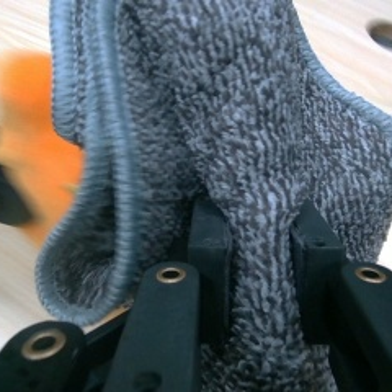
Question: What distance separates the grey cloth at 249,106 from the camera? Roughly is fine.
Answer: 0.08 meters

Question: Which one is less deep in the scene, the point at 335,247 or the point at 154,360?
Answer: the point at 154,360

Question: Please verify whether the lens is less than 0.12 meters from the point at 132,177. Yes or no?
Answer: yes

